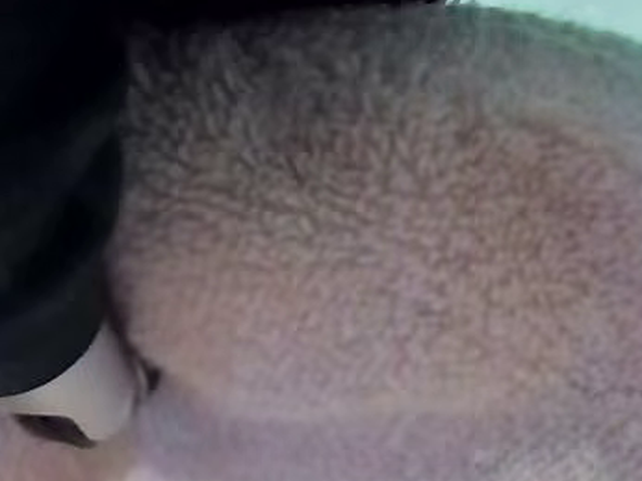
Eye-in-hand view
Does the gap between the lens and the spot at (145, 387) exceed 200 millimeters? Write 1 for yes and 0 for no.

0

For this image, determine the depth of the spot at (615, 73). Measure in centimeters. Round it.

About 11 centimeters

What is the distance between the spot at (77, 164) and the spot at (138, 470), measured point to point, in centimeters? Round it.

About 6 centimeters

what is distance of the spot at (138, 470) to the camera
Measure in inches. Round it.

About 4 inches

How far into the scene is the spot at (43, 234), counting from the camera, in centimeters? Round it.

About 7 centimeters

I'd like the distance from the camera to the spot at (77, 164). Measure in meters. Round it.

About 0.06 meters

